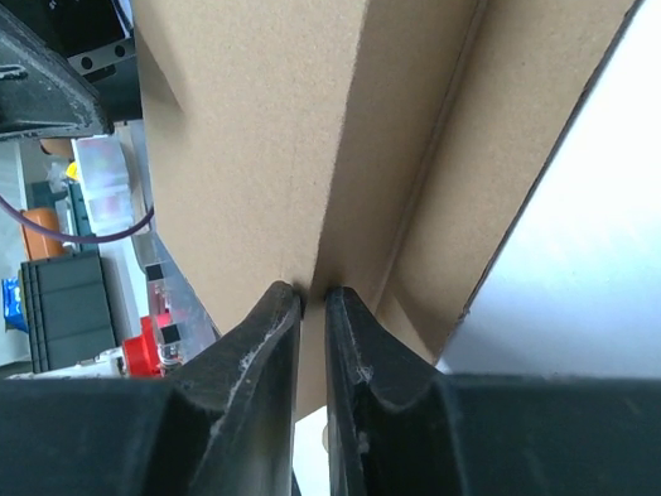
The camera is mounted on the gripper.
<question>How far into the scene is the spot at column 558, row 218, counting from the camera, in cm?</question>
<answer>Around 9.7 centimeters.</answer>
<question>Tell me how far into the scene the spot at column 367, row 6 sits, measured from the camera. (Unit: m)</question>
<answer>Around 0.087 meters.</answer>
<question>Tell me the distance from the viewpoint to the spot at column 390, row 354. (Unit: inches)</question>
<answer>Around 3.5 inches.</answer>
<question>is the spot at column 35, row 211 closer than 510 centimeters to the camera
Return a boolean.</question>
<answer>True</answer>
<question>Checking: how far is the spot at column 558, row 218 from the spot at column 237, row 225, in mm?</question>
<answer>Around 106 millimeters.</answer>
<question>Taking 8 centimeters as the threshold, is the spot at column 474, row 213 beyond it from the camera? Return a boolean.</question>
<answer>True</answer>
